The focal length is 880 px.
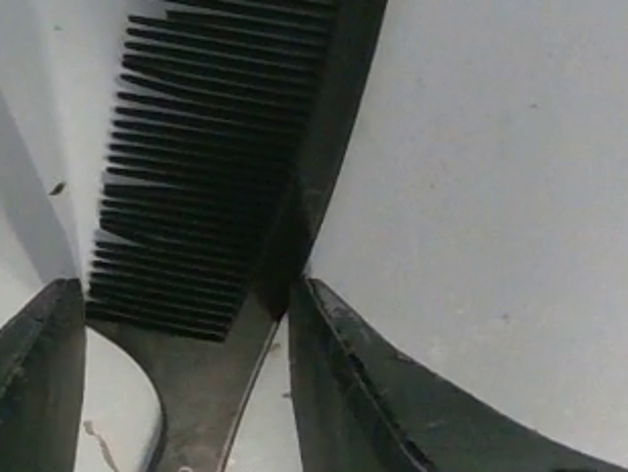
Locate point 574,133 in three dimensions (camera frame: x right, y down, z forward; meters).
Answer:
(0.039, -0.016, 0.141)

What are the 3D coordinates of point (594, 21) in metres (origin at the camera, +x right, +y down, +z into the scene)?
(0.040, -0.031, 0.132)

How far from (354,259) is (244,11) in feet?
0.15

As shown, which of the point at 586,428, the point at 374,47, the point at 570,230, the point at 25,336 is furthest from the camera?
the point at 586,428

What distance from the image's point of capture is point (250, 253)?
5.67 inches

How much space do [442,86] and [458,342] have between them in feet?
0.16

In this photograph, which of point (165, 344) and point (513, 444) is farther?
point (165, 344)

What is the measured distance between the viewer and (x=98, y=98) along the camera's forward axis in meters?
0.13

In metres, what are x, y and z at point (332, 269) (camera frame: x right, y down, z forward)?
(0.002, 0.005, 0.149)

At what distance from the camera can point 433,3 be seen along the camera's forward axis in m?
0.13

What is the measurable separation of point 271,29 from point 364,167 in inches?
1.08

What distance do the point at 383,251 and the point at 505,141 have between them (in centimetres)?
2.6

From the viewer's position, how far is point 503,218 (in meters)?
0.15

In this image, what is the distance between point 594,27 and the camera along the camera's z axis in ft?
0.44

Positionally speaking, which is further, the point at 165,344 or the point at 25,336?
the point at 165,344

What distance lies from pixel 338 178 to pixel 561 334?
5.2cm

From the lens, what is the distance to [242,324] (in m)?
0.15

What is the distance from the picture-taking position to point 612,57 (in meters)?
0.14

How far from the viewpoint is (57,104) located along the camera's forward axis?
0.13 m

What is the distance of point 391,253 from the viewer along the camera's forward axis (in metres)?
0.15

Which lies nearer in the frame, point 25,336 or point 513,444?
point 513,444

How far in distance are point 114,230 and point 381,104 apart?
0.153ft

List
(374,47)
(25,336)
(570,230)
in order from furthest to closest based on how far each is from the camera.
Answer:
(570,230)
(374,47)
(25,336)
